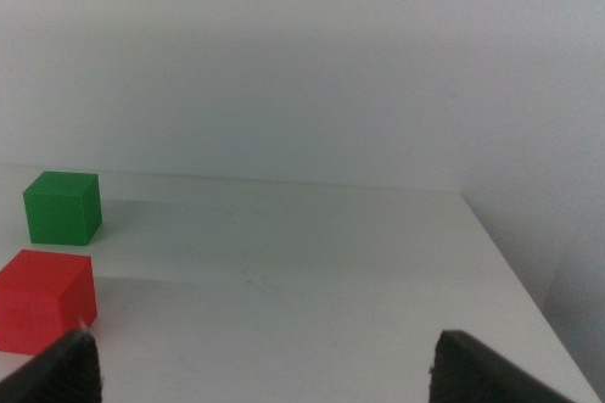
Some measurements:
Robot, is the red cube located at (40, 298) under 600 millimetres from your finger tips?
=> Yes
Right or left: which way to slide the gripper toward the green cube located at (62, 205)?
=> Should be left.
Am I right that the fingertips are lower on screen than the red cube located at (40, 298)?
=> Yes.
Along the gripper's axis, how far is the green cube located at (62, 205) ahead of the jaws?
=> Around 35.6 centimetres to go.
